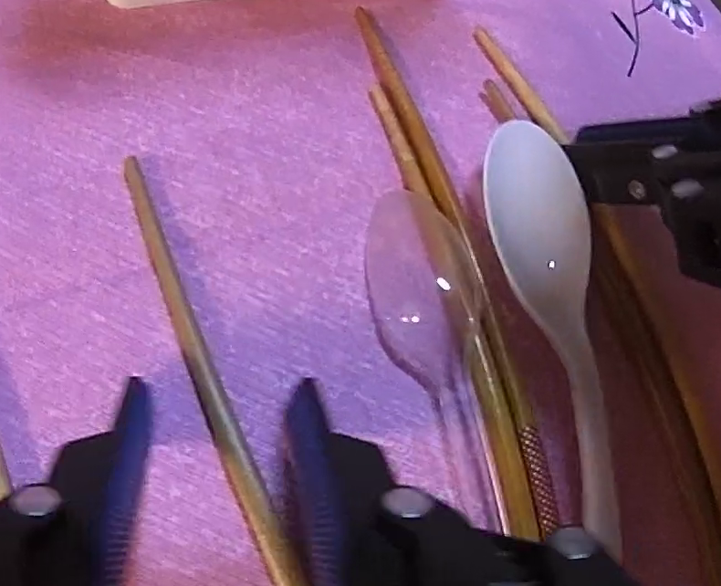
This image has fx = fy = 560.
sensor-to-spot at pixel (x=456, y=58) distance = 189 millimetres
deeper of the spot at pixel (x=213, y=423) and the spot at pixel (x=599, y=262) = the spot at pixel (x=599, y=262)
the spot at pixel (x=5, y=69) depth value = 145 millimetres
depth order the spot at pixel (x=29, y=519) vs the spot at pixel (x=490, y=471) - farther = the spot at pixel (x=490, y=471)
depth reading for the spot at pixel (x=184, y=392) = 126 millimetres
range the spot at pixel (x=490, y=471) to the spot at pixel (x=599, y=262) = 75 millimetres
